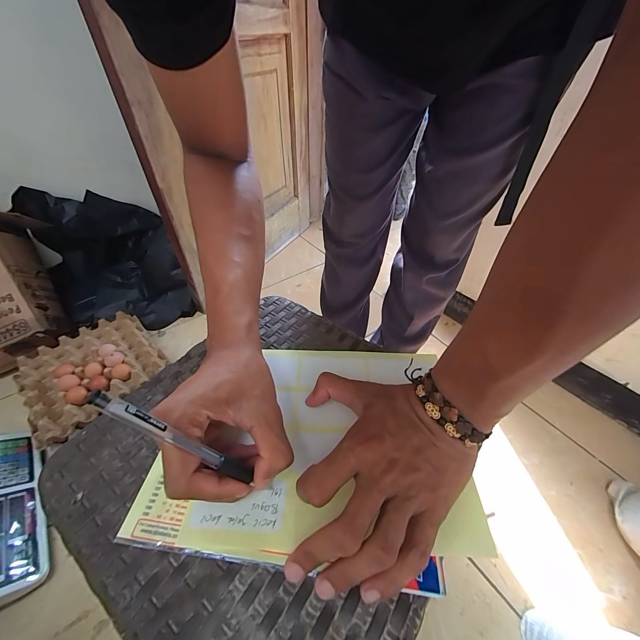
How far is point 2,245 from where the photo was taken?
0.805m

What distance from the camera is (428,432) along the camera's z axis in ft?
0.700

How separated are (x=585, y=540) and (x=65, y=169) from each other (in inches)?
63.70

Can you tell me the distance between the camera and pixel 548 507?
635 millimetres

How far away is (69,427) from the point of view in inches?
25.89

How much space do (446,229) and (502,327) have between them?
0.386 m

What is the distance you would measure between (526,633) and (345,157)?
33.34 inches

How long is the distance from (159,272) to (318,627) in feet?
3.442

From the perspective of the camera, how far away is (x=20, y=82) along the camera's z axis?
0.788 metres

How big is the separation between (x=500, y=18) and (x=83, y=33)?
3.755ft

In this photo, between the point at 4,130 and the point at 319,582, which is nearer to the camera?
the point at 319,582

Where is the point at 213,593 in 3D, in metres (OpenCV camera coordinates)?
(-0.064, 0.165, 0.179)

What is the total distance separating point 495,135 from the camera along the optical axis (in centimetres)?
38.7

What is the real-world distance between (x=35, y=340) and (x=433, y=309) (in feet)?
3.378

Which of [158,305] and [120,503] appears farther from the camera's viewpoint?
[158,305]

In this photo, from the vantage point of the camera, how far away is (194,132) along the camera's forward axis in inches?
11.19

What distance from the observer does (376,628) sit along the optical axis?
169 mm

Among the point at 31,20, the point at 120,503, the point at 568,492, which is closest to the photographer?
the point at 120,503

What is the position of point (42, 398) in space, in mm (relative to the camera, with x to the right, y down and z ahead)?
(-646, 182, 690)

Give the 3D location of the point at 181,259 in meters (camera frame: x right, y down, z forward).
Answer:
(-0.406, -0.178, 0.867)

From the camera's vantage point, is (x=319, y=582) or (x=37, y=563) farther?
(x=37, y=563)

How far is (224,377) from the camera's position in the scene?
21.2 centimetres

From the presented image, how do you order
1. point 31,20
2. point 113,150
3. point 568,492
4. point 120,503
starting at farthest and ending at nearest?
point 113,150 → point 31,20 → point 568,492 → point 120,503
